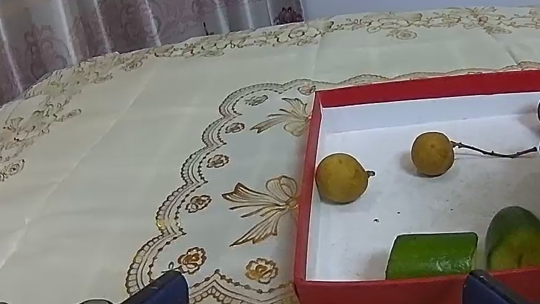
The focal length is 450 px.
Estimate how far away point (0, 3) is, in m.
0.67
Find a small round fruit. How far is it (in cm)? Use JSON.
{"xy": [432, 151], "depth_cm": 26.8}
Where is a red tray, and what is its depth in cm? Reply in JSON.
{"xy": [409, 301], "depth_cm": 17.8}
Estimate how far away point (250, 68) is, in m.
0.50
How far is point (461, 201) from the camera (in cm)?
25.6
